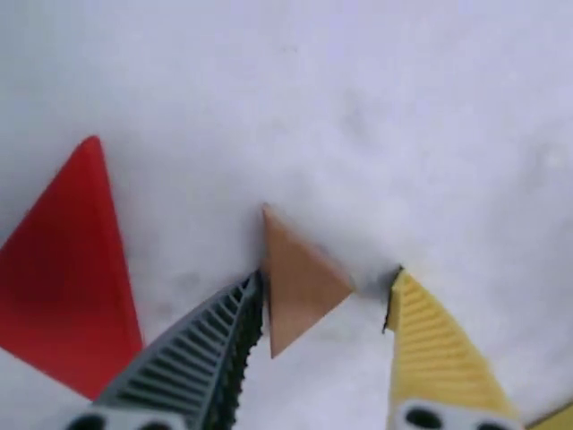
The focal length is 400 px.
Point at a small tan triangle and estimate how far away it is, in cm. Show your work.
Pixel: (299, 287)
Edge pixels: (266, 281), (345, 273)
Size in pixels = sqrt((345 - 266)^2 + (281 - 273)^2) = 79 px
Physical size: about 2.2 cm
Distance = focal length * physical size / size in pixels = 400 * 2.2 / 79 = 11.1 cm
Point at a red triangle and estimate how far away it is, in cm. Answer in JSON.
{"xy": [67, 287], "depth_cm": 10.7}
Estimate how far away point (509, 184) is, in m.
0.11
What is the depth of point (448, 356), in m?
0.09
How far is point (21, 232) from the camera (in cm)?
10.1
